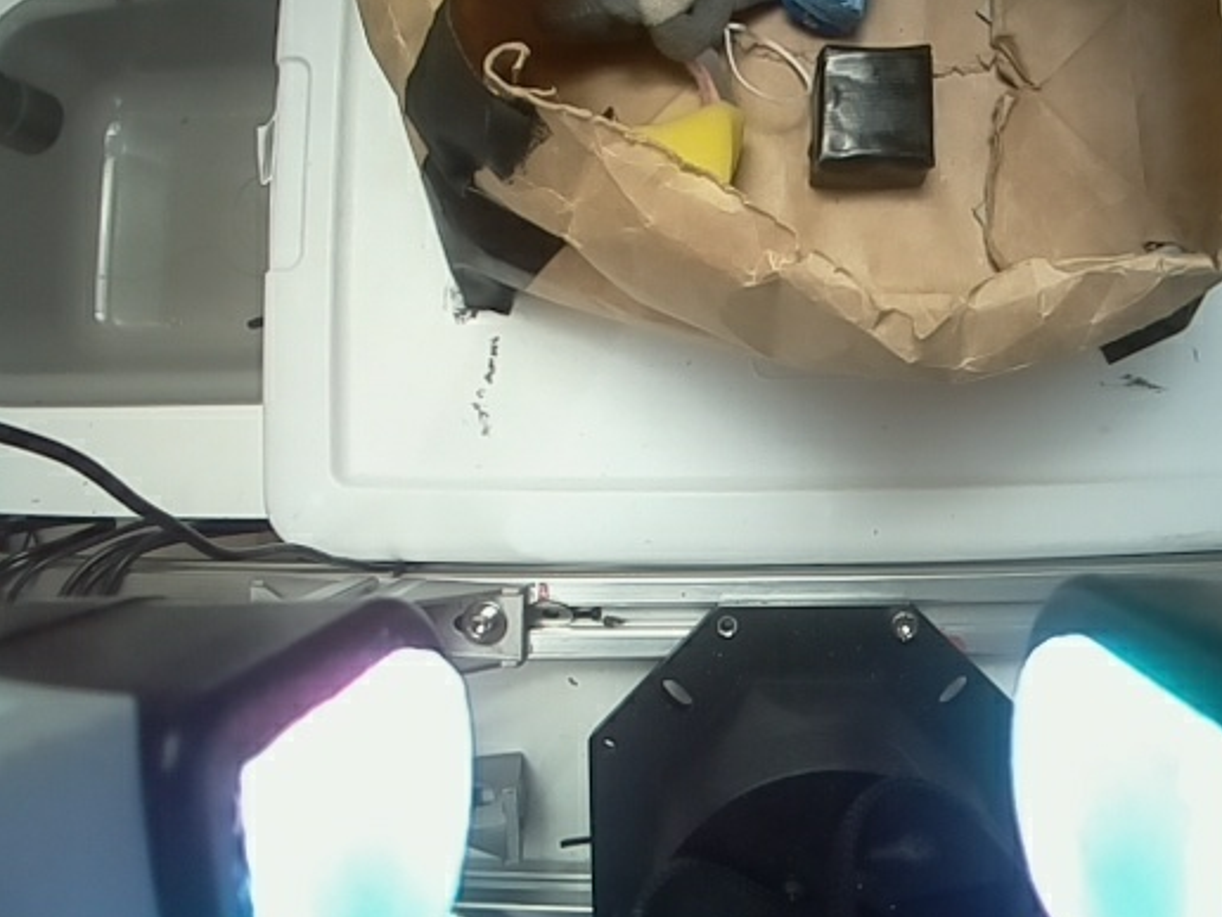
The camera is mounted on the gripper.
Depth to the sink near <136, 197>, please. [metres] Approximately 0.37 metres.
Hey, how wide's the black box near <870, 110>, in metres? The black box near <870, 110>: about 0.04 metres.
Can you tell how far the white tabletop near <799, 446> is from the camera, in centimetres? About 29 centimetres from the camera.
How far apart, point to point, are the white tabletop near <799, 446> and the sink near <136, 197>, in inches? Best guess: 14 inches.
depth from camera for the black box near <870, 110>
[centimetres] It's about 27 centimetres away.
